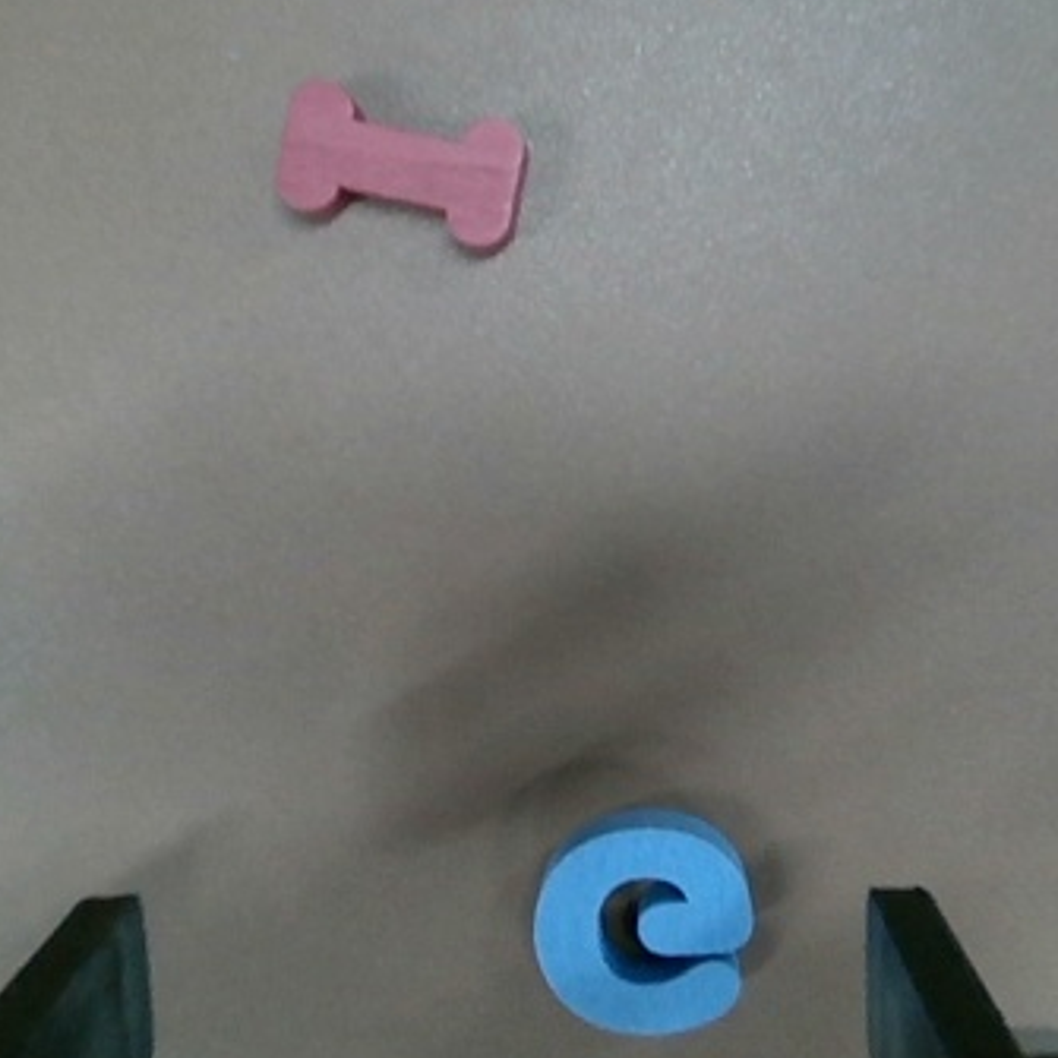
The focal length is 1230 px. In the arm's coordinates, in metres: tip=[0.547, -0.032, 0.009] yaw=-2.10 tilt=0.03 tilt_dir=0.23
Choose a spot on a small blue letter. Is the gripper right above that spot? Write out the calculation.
Small blue letter: at (671, 983)
Going straight down, the gripper lands at: (518, 859)
Error right in the image ~ 0.022 m
Error up in the image ~ -0.015 m
Image right, in the arm's axes = (cos(yaw), sin(yaw)) = (cos(-2.10), sin(-2.10)) = (-0.505, -0.863)
Image up, in the arm's axes = (-sin(yaw), cos(yaw)) = (0.863, -0.505)
Move = error right * image right + error up * image up = 0.022 * (-0.505, -0.863) + (-0.015) * (0.863, -0.505) = (-0.024, -0.011) m
Goal = tip + move = (0.547, -0.032) + (-0.024, -0.011) = (0.523, -0.043) m
Length of the move = sqrt((-0.024)**2 + (-0.011)**2) = 0.026 m
Lined up (within 0.02 m)? 0.026 >= 0.02, so no
